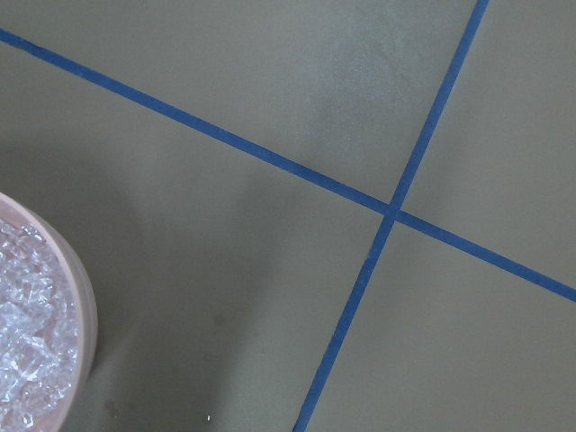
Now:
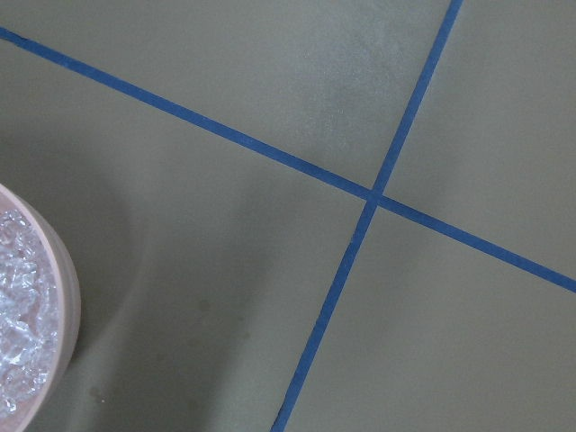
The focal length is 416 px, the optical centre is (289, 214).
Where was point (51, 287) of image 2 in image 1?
[69, 304]
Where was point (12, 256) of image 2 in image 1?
[28, 272]
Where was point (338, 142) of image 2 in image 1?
[356, 155]
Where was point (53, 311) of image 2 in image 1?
[71, 329]
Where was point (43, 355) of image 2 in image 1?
[60, 372]
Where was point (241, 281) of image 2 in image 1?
[257, 296]
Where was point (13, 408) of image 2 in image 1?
[30, 423]
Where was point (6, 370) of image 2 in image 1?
[23, 385]
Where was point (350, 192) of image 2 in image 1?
[367, 206]
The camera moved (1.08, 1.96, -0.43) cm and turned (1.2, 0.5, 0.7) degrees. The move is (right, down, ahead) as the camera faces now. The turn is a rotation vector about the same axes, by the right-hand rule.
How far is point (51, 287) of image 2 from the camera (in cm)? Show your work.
Same point in image 1: (69, 304)
Lens distortion: small
With the camera's turn undone = (69, 304) rotated by (-1.2, -0.5, -0.7) degrees = (64, 316)
Parallax in y = 316 − 287 = 29 px
Pixels from centre = 316 − 214 = 102 px
Depth = (focal length × move down − pixels from centre × move ahead) / parallax = (416 × 1.96 − 102 × (-0.43)) / 29 = (815.36 − (-43.86)) / 29 = 859.22 / 29 = 29.6 cm
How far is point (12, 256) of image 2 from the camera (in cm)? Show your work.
Same point in image 1: (28, 272)
Lens distortion: small
With the camera's turn undone = (28, 272) rotated by (-1.2, -0.5, -0.7) degrees = (23, 284)
Parallax in y = 284 − 256 = 28 px
Pixels from centre = 284 − 214 = 70 px
Depth = (focal length × move down − pixels from centre × move ahead) / parallax = (416 × 1.96 − 70 × (-0.43)) / 28 = (815.36 − (-30.1)) / 28 = 845.46 / 28 = 30.2 cm
